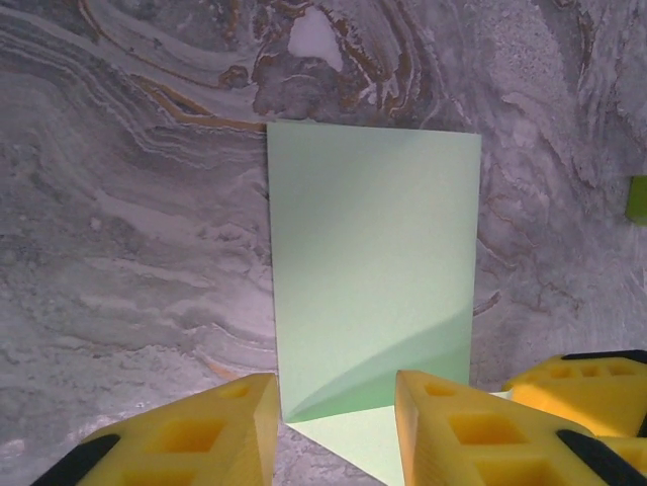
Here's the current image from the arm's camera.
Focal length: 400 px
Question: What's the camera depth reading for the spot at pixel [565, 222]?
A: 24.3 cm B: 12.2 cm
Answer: A

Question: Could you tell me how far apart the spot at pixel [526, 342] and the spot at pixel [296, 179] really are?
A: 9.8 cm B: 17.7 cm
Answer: B

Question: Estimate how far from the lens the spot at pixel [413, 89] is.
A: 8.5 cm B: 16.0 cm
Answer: B

